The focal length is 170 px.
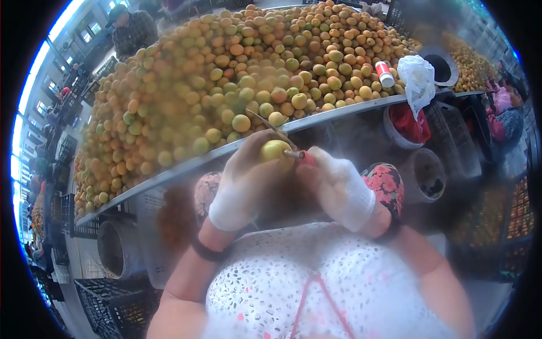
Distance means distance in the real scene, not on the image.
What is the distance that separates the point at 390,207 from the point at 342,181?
10.53 inches

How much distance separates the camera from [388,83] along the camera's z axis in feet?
1.545

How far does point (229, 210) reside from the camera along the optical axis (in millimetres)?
210

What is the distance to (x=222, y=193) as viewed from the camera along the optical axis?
207 millimetres

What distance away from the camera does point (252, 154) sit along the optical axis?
223 millimetres

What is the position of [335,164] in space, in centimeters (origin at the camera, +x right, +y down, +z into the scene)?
(7.0, -1.0, 19.9)

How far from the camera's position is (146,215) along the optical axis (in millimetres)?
671

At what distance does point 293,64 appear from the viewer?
0.540m

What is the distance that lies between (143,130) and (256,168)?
54.4 centimetres

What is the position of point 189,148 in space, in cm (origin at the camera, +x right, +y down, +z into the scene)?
(-27.2, -7.5, 48.8)

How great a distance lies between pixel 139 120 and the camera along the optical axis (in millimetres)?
454

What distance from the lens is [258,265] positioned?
205mm

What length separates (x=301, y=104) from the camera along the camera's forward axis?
18.49 inches

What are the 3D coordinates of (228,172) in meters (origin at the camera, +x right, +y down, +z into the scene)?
(-0.061, 0.000, 0.214)
